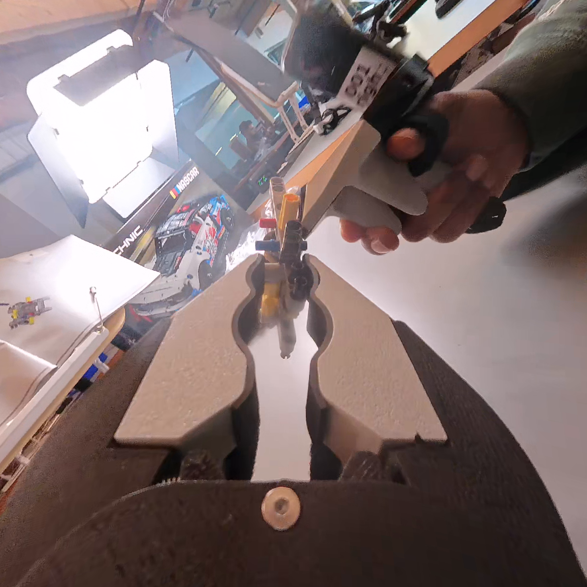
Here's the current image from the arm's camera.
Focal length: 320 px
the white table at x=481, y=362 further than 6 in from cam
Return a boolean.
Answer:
True
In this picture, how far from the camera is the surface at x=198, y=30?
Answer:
44.6 in.
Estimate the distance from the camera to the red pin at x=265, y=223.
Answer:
6.3 in.
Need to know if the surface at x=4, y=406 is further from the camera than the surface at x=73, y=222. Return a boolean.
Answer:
False
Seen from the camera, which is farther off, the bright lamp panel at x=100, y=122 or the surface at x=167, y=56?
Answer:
The surface at x=167, y=56.
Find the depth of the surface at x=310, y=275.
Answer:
4.8 in.
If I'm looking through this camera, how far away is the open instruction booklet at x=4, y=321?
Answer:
17.0 in.
